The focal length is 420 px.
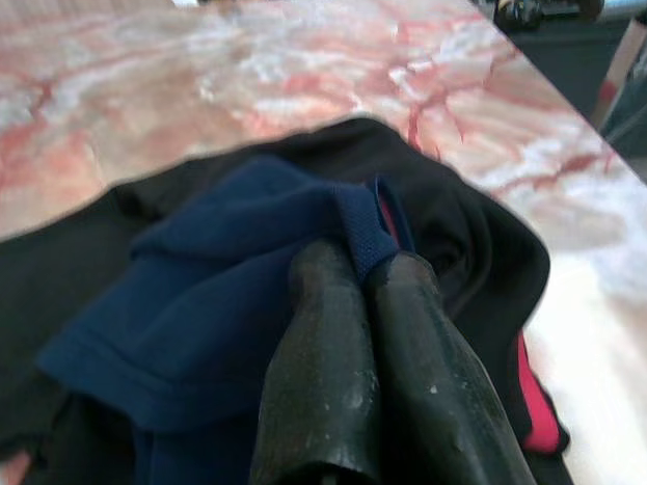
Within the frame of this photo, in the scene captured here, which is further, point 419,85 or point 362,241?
point 419,85

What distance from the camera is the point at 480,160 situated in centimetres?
30.3

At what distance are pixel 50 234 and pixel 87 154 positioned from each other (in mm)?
111

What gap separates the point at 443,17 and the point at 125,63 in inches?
15.82

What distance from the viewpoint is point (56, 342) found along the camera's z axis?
14.4 centimetres

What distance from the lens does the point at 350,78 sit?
1.373 ft

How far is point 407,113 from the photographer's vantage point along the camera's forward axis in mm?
358

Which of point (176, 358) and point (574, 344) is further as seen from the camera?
point (574, 344)

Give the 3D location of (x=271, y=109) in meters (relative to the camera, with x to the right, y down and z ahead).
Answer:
(-0.046, -0.120, 0.381)

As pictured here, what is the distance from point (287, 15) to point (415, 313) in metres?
0.628

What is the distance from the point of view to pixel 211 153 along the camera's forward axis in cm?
33.5

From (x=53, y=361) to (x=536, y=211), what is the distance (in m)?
0.258

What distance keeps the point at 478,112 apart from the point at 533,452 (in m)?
0.282

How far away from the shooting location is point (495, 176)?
28.8cm

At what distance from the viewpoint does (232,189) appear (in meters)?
0.147

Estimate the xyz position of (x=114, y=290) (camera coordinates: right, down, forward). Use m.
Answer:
(-0.072, 0.017, 0.147)

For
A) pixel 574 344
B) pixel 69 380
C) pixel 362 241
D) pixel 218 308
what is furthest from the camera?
pixel 574 344

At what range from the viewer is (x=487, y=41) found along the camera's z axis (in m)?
0.473

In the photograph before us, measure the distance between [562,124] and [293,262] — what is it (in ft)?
1.068

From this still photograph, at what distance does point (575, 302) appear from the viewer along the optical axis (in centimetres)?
20.8

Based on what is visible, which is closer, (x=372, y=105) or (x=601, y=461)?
(x=601, y=461)

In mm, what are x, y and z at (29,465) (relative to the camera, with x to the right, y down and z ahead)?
(-120, 91, 173)

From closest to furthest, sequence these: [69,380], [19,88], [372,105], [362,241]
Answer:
[362,241], [69,380], [372,105], [19,88]
